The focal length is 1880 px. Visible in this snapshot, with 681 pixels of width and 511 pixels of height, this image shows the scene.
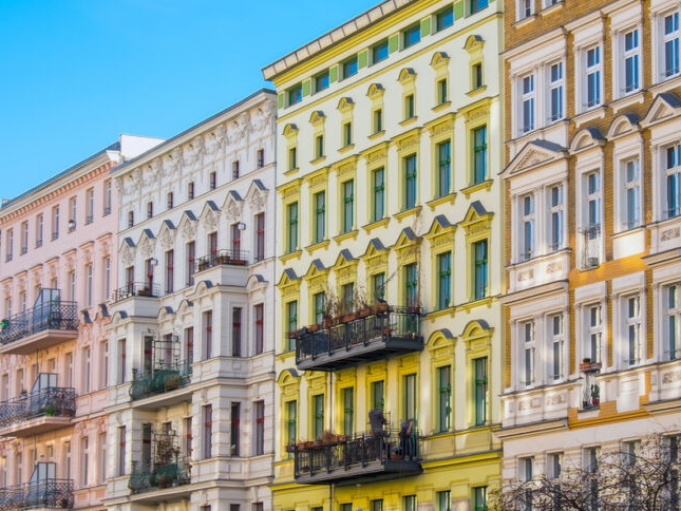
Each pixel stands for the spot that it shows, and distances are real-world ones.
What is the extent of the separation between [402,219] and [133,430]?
18.1 metres

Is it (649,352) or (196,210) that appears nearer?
(649,352)

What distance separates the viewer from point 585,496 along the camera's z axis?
38.6 m

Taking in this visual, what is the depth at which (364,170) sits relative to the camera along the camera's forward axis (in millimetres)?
57065

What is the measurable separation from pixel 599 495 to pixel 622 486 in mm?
1574

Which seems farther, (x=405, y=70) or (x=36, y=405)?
(x=36, y=405)

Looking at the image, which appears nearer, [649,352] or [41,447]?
[649,352]

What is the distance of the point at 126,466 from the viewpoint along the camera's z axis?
6902cm

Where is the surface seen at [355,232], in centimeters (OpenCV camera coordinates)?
(45, -69, 5700)

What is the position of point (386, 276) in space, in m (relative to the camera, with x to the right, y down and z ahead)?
(1.37, 0.61, 55.23)

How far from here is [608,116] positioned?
46330 mm

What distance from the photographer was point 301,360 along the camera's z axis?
2261 inches

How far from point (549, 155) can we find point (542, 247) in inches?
93.2

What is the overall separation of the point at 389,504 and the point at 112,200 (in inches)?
949

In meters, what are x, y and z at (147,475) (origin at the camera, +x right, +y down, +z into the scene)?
(-6.84, 7.79, 66.62)

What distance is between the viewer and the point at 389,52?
186 feet

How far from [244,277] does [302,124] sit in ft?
19.3

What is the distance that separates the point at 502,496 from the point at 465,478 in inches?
363

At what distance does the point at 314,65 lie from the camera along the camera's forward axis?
6064 cm

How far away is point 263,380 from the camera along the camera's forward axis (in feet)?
203

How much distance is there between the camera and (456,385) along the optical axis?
51.7m

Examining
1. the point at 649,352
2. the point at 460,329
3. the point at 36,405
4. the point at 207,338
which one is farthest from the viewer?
the point at 36,405

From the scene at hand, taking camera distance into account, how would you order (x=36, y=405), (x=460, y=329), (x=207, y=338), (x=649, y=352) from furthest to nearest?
(x=36, y=405) → (x=207, y=338) → (x=460, y=329) → (x=649, y=352)
